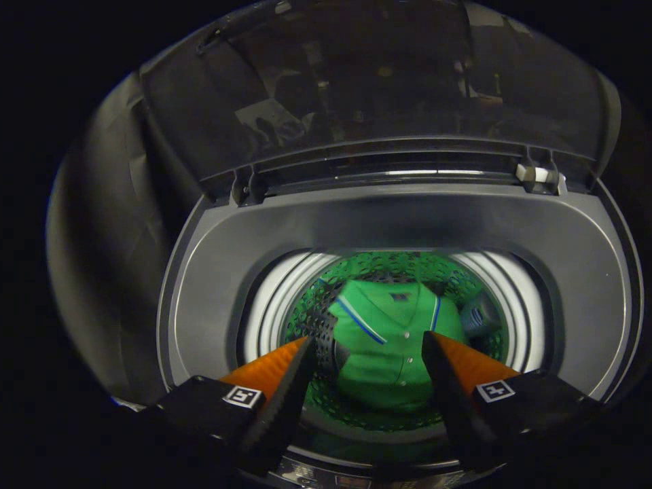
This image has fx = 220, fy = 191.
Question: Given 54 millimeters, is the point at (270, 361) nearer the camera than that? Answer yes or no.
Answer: No.

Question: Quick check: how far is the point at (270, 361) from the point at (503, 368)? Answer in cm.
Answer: 13.3 centimeters.

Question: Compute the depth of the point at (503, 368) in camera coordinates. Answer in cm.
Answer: 6.6 centimeters.

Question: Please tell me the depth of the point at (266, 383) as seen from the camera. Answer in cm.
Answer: 8.7 centimeters.

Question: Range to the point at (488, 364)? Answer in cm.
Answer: 7.5 centimeters.

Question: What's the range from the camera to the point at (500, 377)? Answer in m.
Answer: 0.060 meters.

